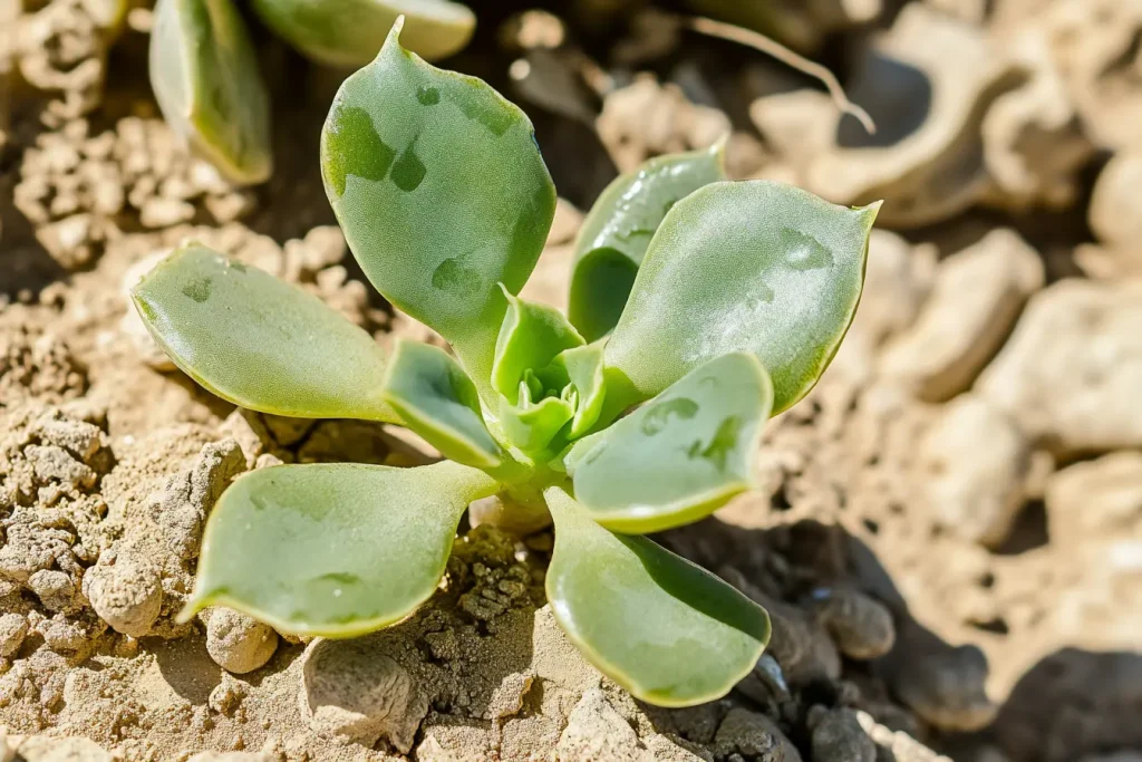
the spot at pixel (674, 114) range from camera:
191 mm
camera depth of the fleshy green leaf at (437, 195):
139 mm
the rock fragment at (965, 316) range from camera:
192 mm
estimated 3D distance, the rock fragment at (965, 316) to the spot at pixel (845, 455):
27 mm
